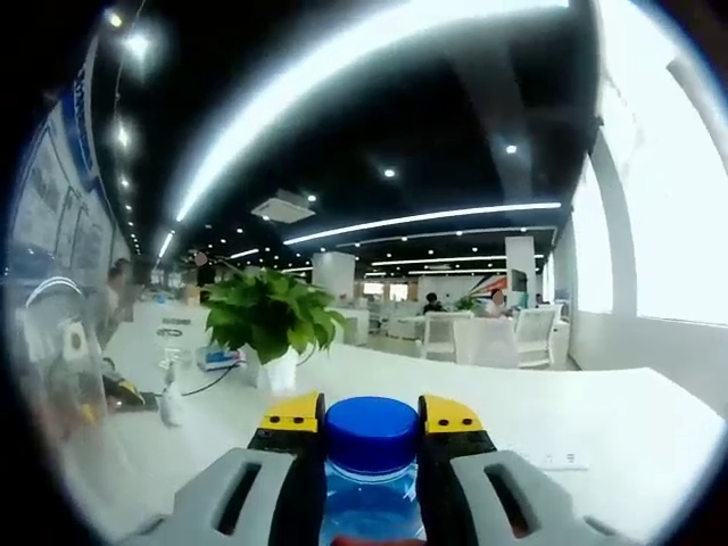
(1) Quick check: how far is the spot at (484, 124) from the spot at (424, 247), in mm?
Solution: roughly 3492 mm
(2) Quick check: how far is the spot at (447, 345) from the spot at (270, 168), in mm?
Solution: roughly 3110 mm
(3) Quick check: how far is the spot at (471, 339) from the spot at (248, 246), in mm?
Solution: roughly 5204 mm
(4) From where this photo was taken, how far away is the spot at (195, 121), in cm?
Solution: roughly 169.1 cm
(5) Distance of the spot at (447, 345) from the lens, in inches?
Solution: roughly 79.5 in
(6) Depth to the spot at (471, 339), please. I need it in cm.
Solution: roughly 124.4 cm
